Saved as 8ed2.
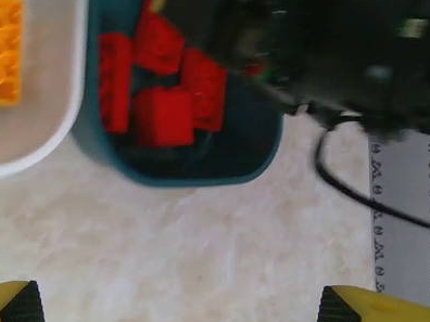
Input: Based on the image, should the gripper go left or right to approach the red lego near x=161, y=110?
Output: left
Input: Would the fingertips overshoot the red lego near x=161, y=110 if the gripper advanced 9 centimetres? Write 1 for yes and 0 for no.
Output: 0
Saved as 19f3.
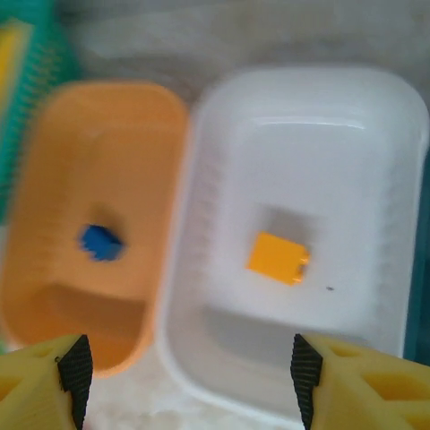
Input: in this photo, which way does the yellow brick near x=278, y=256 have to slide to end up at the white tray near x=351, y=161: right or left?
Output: right
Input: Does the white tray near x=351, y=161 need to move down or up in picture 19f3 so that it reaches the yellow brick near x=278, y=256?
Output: down
